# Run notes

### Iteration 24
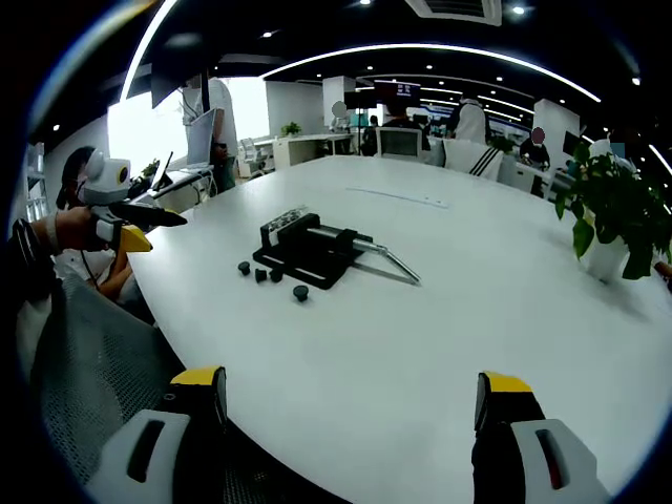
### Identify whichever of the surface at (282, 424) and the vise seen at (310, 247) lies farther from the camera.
The vise seen at (310, 247).

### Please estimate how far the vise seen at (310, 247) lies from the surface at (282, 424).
About 240 millimeters.


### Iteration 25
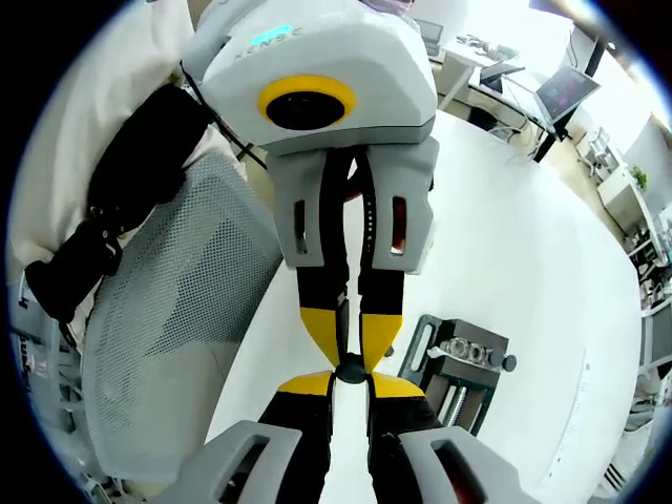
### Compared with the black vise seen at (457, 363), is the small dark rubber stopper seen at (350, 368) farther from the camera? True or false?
False.


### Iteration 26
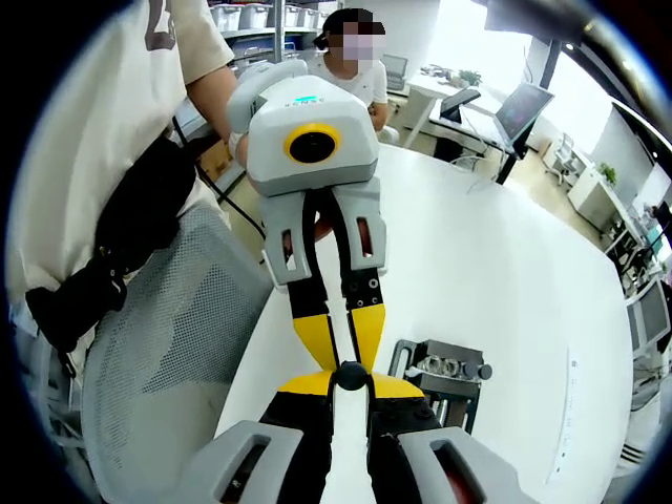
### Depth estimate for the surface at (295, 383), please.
About 85 millimeters.


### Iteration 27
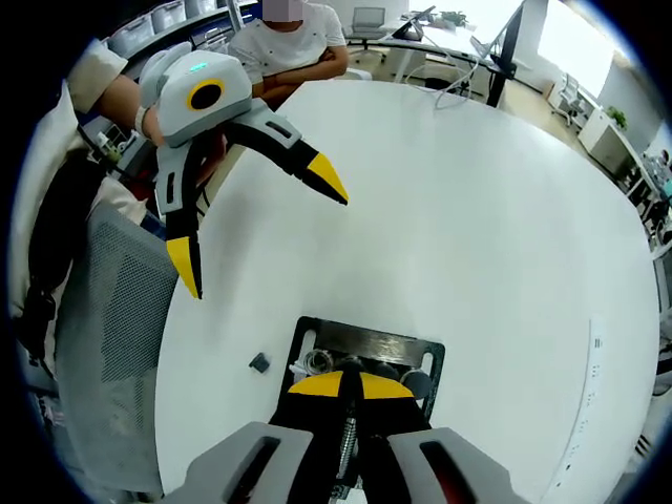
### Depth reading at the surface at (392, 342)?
About 149 millimeters.

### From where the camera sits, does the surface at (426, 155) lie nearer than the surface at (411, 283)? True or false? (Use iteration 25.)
True.


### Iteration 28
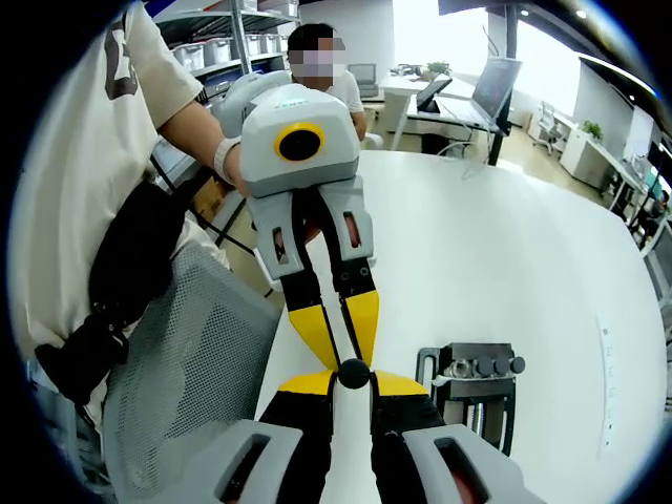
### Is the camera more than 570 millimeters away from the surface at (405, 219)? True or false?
False.

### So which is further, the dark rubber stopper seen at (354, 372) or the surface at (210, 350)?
The surface at (210, 350).

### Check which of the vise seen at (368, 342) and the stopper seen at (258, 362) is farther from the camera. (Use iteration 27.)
The stopper.

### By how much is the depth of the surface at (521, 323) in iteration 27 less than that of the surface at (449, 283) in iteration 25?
85 millimeters.


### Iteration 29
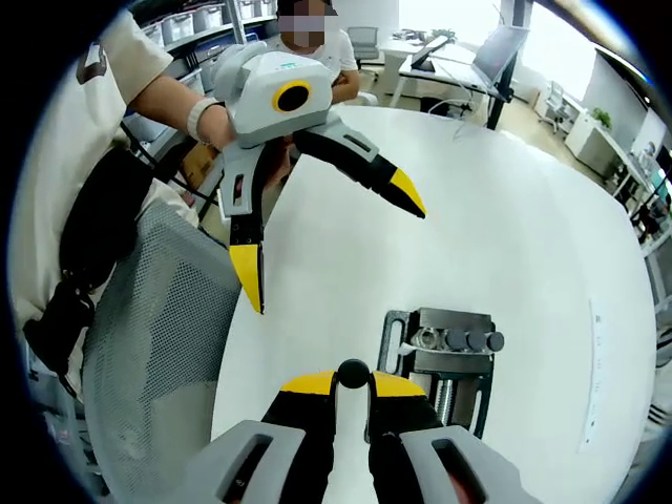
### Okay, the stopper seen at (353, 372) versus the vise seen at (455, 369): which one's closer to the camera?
The stopper.

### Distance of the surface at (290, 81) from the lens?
About 100 millimeters.

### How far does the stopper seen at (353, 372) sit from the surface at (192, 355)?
About 249 millimeters.

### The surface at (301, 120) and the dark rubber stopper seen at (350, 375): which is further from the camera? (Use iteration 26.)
The dark rubber stopper seen at (350, 375).

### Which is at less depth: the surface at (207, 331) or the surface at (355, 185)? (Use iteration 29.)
The surface at (207, 331).

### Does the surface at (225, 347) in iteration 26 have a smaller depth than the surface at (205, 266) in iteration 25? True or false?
False.

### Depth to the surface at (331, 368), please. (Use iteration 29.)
About 215 millimeters.

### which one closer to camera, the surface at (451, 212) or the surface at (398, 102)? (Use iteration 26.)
The surface at (451, 212).

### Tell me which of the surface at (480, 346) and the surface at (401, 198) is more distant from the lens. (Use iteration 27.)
The surface at (401, 198).

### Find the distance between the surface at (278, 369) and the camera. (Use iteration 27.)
About 183 millimeters.

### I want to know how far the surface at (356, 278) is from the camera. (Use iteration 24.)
About 275 millimeters.

